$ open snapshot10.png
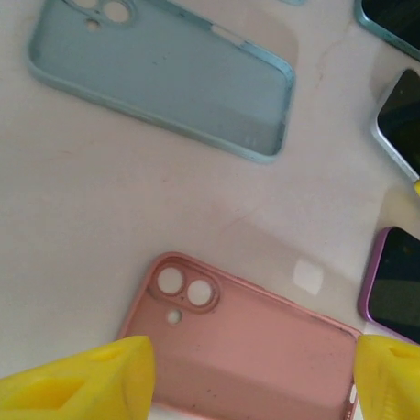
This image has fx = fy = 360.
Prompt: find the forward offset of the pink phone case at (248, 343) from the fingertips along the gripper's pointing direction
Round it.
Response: 0.08m

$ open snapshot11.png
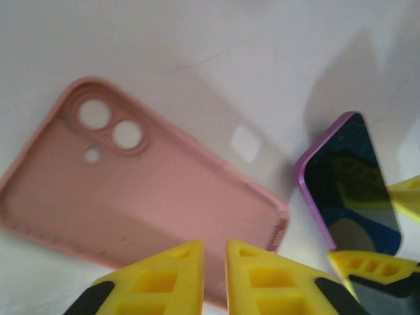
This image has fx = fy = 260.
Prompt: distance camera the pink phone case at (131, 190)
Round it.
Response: 0.13m

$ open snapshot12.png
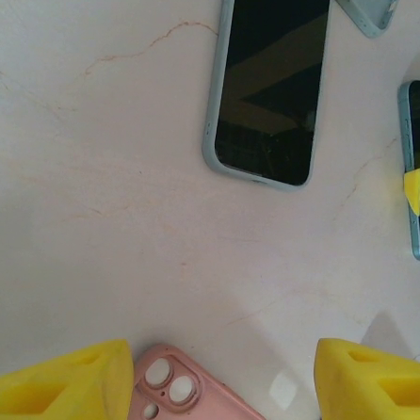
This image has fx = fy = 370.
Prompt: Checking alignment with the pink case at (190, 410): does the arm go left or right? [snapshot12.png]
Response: Left

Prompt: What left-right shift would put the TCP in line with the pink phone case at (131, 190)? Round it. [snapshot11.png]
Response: Left 0.04m

